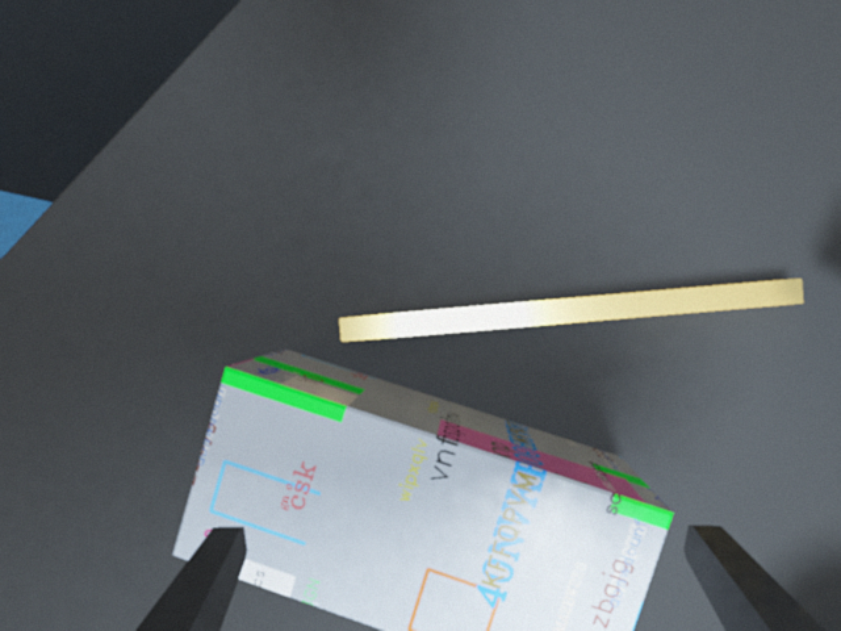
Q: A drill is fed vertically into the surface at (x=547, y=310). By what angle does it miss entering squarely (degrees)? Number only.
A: 0
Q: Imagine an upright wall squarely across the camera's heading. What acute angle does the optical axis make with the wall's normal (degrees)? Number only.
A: 84
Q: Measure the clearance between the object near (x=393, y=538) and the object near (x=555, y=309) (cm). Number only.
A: 1.1
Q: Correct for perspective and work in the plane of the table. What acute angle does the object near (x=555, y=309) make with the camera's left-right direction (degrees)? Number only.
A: 5
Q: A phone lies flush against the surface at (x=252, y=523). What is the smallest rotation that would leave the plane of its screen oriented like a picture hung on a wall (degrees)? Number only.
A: 90
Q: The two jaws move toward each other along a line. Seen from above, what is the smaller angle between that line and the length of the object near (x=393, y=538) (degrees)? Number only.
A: 17
